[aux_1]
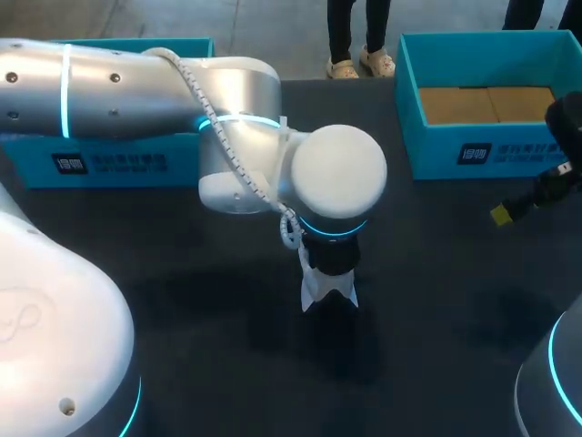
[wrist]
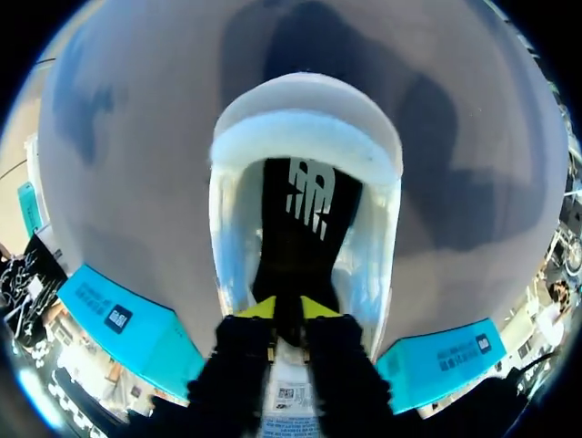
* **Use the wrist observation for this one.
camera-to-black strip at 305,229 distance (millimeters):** 122
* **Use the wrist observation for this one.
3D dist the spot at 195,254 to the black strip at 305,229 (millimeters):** 146
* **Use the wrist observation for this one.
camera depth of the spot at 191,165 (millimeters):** 155
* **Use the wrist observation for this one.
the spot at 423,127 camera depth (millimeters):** 120
